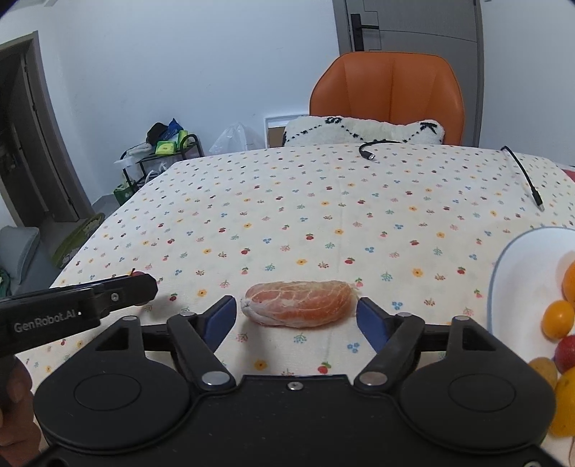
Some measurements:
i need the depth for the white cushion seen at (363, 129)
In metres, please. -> About 0.68 m.
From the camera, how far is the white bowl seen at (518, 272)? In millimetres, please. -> About 127 mm.
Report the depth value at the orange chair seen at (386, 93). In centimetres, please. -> About 70 cm.
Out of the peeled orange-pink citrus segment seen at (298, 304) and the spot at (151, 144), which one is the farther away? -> The spot at (151, 144).
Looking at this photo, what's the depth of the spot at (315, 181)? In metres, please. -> About 0.31 m.
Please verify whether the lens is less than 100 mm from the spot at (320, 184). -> No.
